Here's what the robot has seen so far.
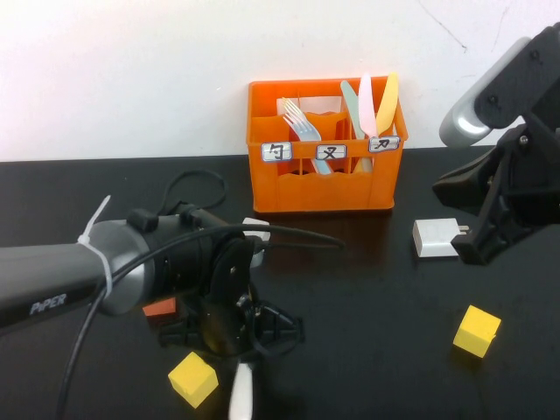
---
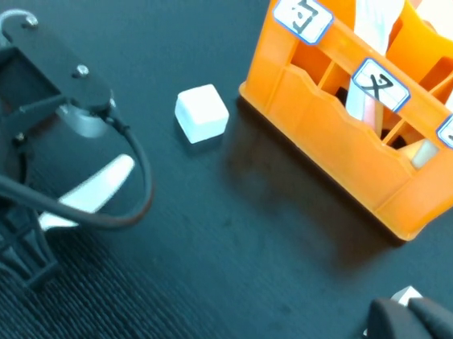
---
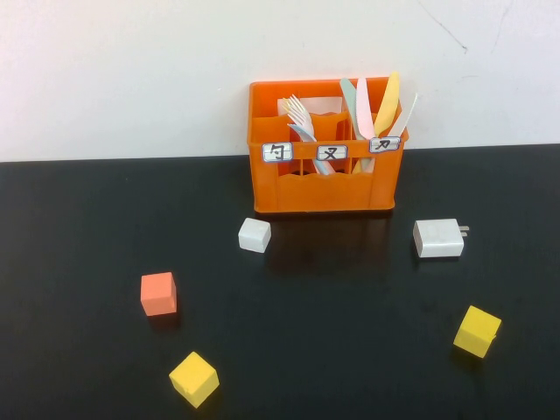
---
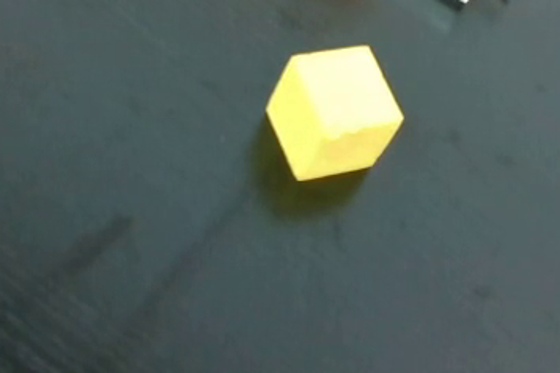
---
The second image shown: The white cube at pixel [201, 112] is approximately 4 cm in width.
